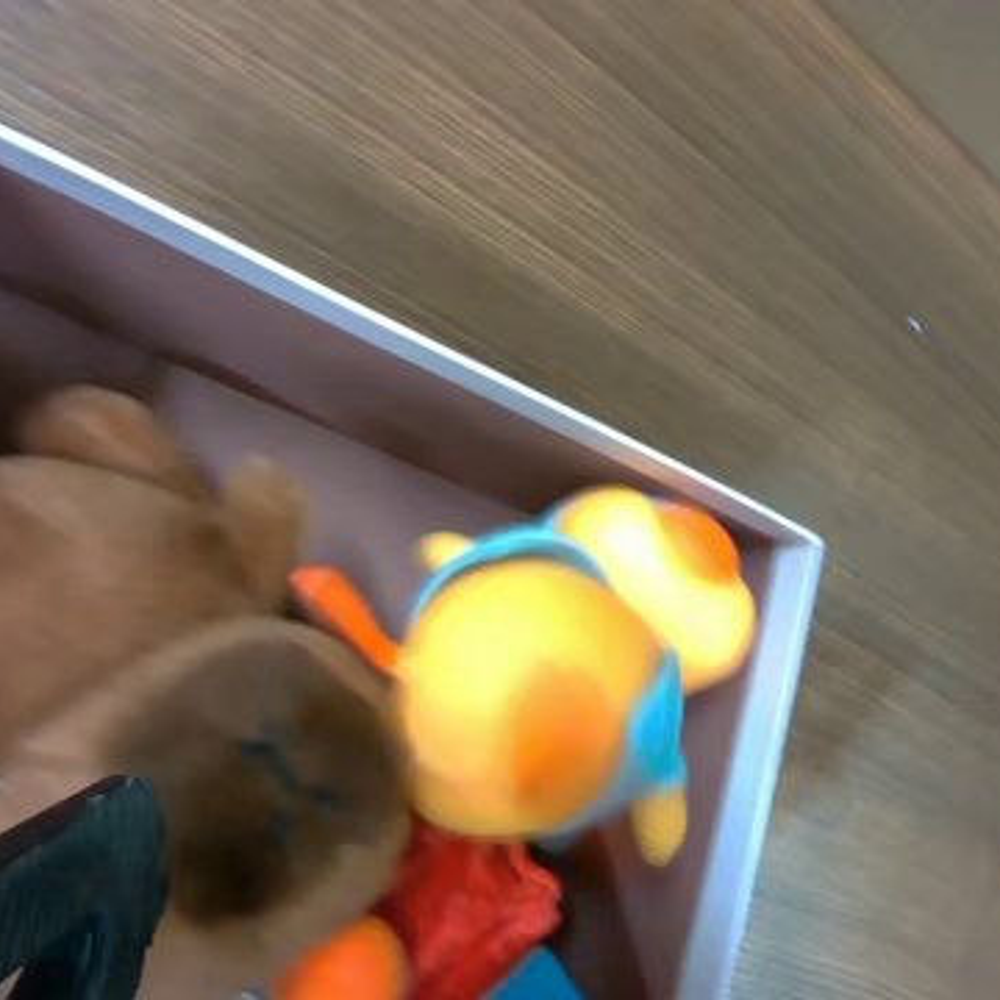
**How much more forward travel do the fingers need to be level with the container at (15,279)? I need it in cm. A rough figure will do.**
13

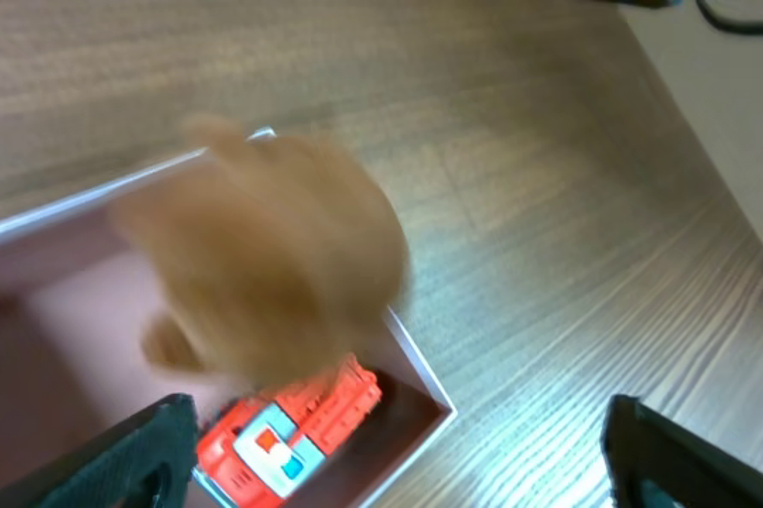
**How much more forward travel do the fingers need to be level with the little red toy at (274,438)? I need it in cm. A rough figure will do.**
9

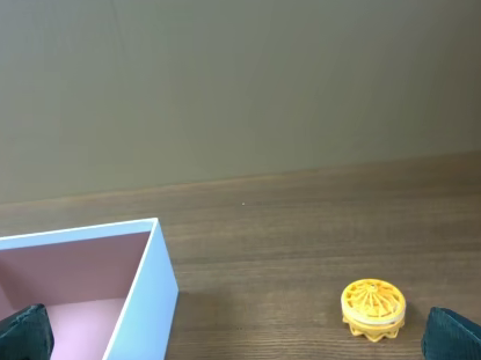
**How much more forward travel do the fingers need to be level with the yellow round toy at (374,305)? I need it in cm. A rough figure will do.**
17

